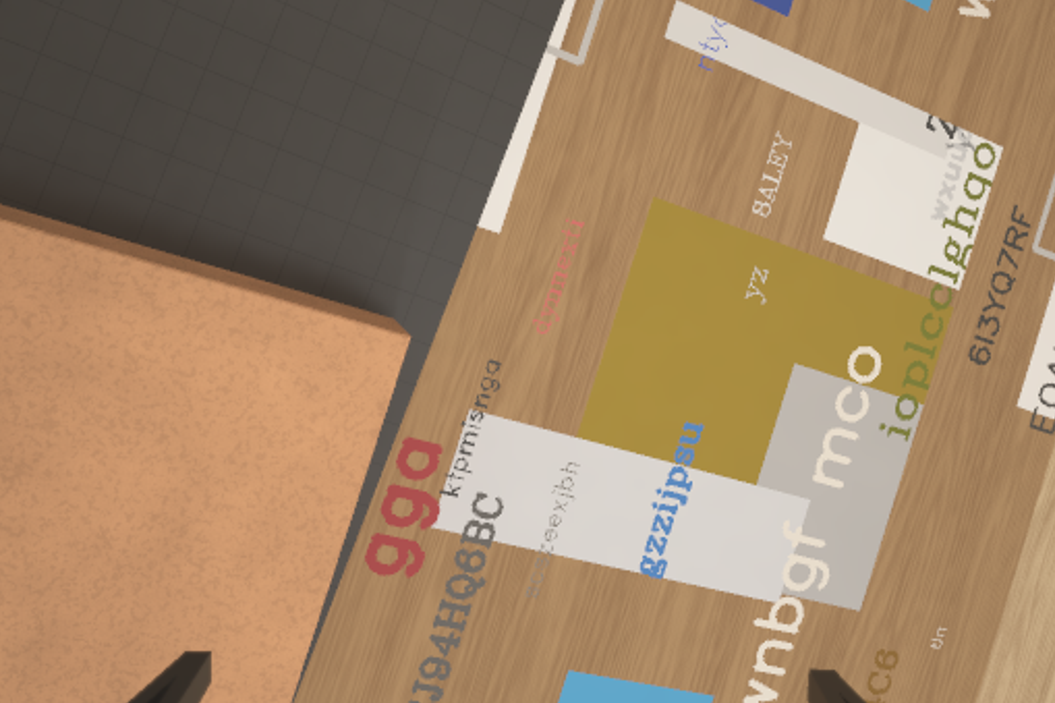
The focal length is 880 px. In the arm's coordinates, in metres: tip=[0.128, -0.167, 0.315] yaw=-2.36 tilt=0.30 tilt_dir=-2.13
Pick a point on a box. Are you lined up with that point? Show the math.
Box: at (100, 473)
Where the gripper would land: (373, 400)
Offset right in the picture ≈ -0.096 m
Offset up in the picture ≈ -0.012 m
Picture right, in the arm's axes = (cos(yaw), sin(yaw)) = (cos(-2.36), sin(-2.36)) = (-0.710, -0.704)
Picture up, in the arm's axes = (-sin(yaw), cos(yaw)) = (0.704, -0.710)
Move = offset right × picture right + offset up × picture up = -0.096 × (-0.710, -0.704) + (-0.012) × (0.704, -0.710) = (0.060, 0.076) m
Target = tip + move = (0.128, -0.167) + (0.060, 0.076) = (0.188, -0.091) m
Length of the move = √(0.060² + 0.076²) = 0.097 m
Lined up (within 0.02 m)? 0.097 ≥ 0.02, so no
